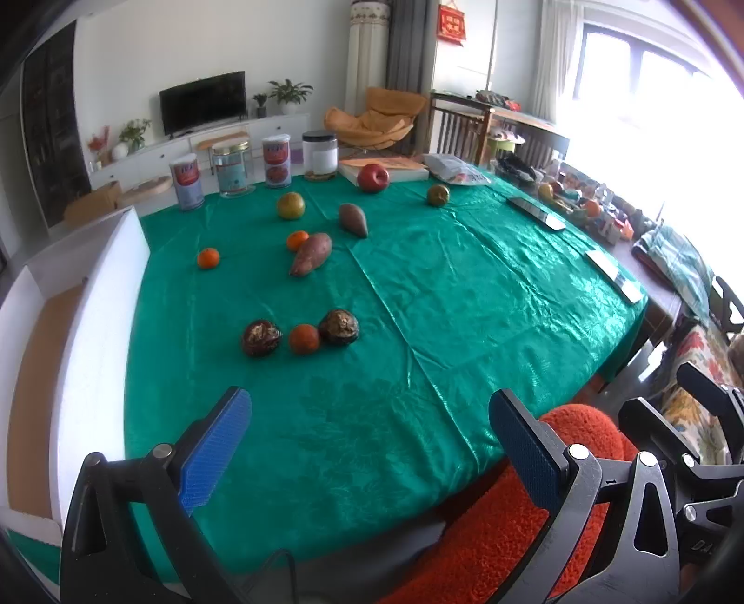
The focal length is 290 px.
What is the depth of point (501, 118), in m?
2.247
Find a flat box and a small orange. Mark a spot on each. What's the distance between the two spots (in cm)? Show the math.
Flat box: at (395, 168), depth ≈ 65.0 cm
Small orange: at (305, 338), depth ≈ 28.1 cm
Offset in the image plane ≈ 39.8 cm
Depth offset = 65.0 − 28.1 = 36.9 cm
Straight-line distance = √(offset in the image plane² + depth offset²) = √(39.8² + 36.9²) = 54.3 cm
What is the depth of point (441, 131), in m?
2.164
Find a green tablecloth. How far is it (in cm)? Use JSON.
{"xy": [419, 324], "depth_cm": 33.3}
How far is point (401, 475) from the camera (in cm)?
21.1
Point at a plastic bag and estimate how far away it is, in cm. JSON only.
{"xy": [454, 169], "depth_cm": 66.7}
